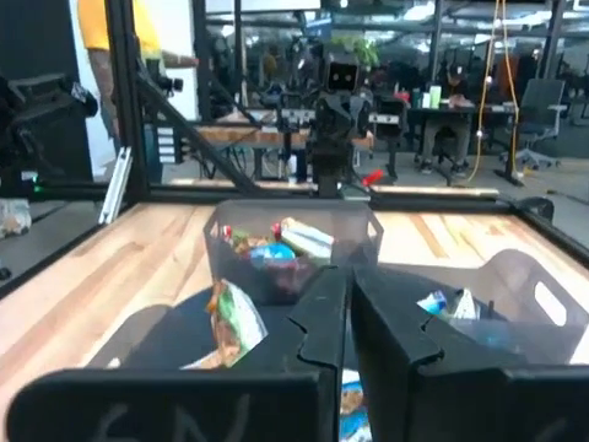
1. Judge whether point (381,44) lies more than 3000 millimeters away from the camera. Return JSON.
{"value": true}
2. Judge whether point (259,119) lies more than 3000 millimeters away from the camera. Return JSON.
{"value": false}
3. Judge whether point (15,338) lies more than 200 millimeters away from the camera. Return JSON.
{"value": true}
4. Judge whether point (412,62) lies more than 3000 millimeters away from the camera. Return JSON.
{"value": true}
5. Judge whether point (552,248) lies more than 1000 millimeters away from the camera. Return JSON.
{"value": false}
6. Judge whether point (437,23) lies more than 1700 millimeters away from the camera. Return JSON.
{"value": true}
